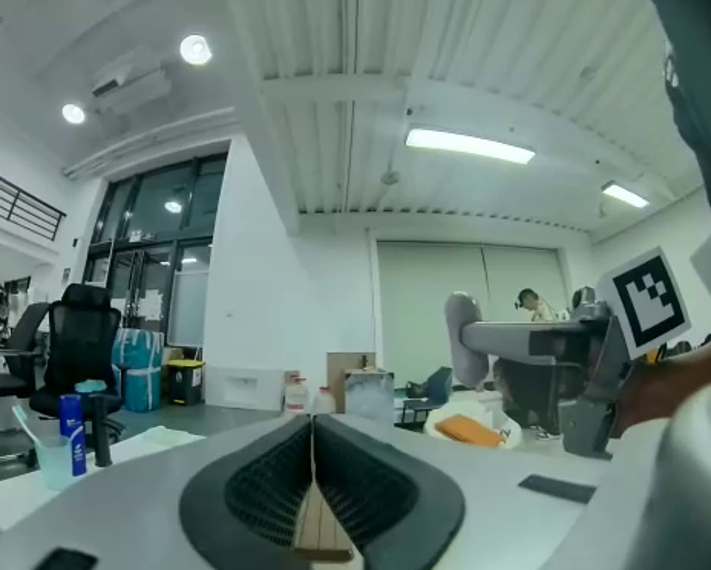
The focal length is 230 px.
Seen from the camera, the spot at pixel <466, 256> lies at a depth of 341 cm.
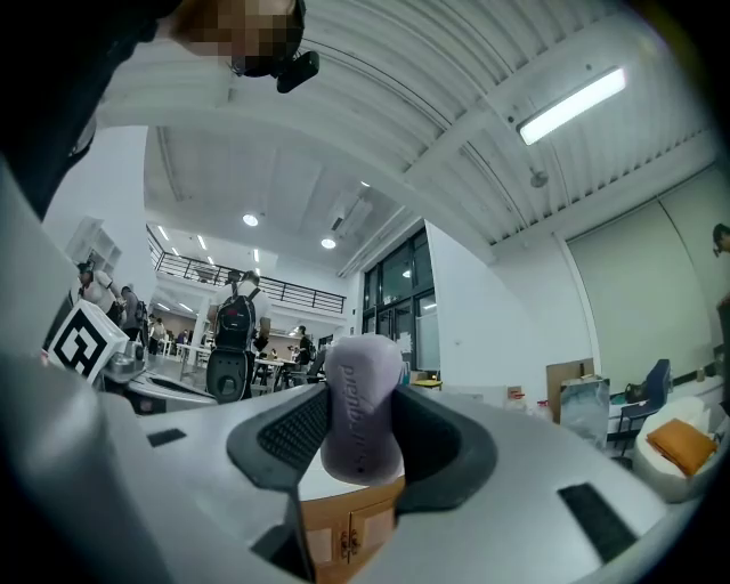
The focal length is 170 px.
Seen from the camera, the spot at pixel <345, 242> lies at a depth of 599 cm.
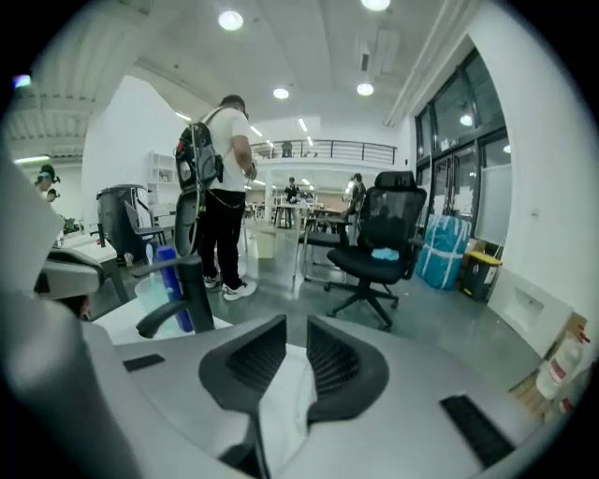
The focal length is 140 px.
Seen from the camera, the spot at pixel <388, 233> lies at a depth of 101 cm.
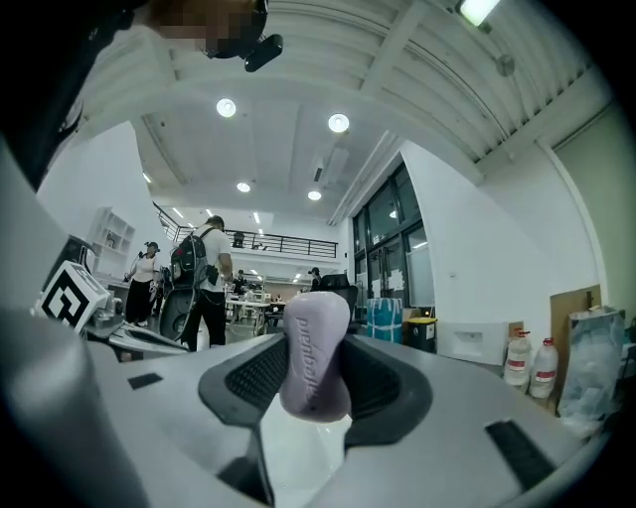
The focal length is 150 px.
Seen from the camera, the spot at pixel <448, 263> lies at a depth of 188 cm.
